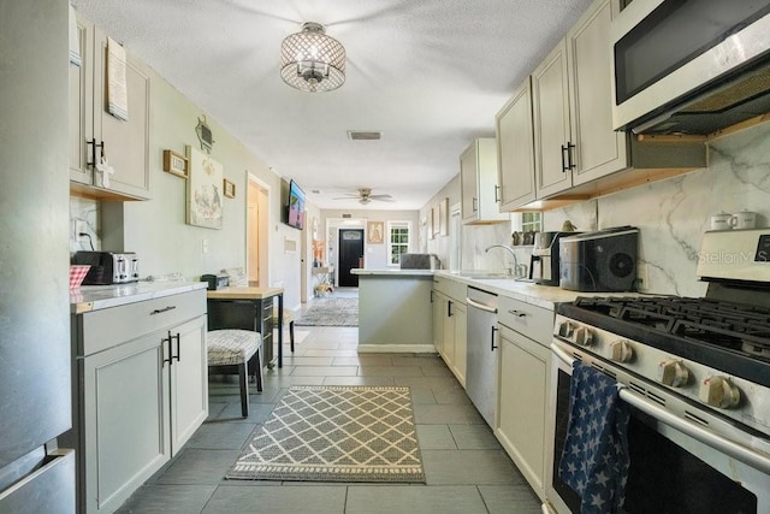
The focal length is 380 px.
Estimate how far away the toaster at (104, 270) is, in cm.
186.5
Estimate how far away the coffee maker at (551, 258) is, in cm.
213.7
